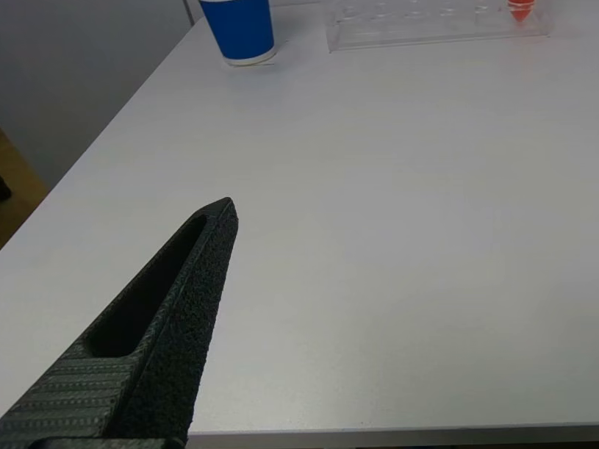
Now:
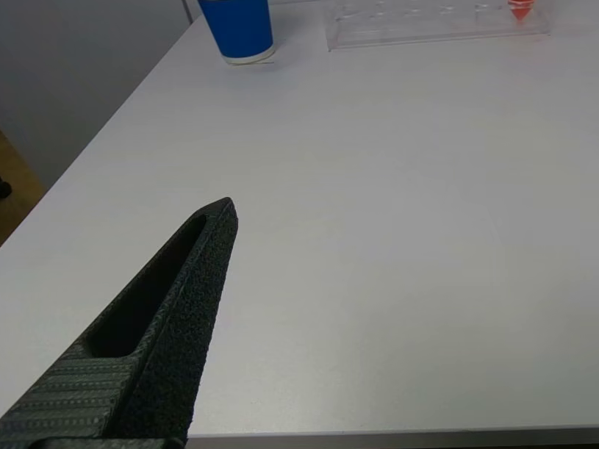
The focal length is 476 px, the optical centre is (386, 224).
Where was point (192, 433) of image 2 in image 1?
[192, 432]
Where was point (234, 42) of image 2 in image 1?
[236, 43]
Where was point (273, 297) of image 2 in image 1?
[274, 296]
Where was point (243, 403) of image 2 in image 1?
[244, 401]
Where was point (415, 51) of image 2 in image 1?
[415, 53]
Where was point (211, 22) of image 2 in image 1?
[212, 24]
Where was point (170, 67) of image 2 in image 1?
[172, 68]
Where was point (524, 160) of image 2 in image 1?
[523, 161]
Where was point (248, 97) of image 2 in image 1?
[249, 98]
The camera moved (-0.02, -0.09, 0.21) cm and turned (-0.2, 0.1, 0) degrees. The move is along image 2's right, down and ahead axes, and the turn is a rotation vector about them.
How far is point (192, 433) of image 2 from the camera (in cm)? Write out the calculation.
Match in image 1: (192, 432)
Lens distortion: small
Corrected for the turn = (192, 432) rotated by (0.2, -0.1, 0) degrees = (191, 430)
Parallax in y = 430 − 433 = -3 px, too small to triangulate
Depth by eye ≈ 21.8 cm
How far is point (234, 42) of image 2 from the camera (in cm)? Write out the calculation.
Match in image 1: (236, 43)
Lens distortion: small
Corrected for the turn = (236, 43) rotated by (0.2, -0.1, 0) degrees = (235, 41)
Parallax in x = 235 − 234 = 1 px, too small to triangulate
Depth by eye ≈ 50.7 cm
